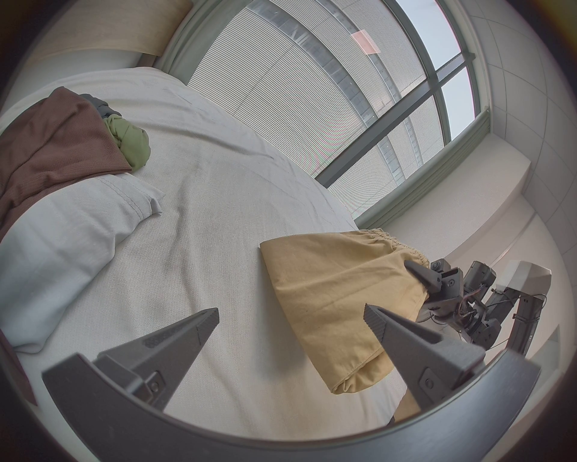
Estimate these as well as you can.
Prompt: Give me the range from the camera to the point at (377, 139).
Response: Around 1.123m

Prompt: Give me the range from the camera to the point at (179, 313).
Response: Around 0.137m

Prompt: Give me the range from the camera to the point at (429, 237).
Response: Around 1.447m

Prompt: Give me the range from the camera to the point at (299, 228).
Response: Around 0.466m

Prompt: Give me the range from the camera to the point at (237, 113).
Response: Around 0.890m

Prompt: Give me the range from the camera to the point at (315, 192).
Response: Around 0.943m

Prompt: Please determine how far apart the point at (377, 139) and the point at (189, 302) are.
Response: Around 1.584m

Prompt: How far off is the point at (189, 302) from whoever took this picture?
Response: Around 0.153m

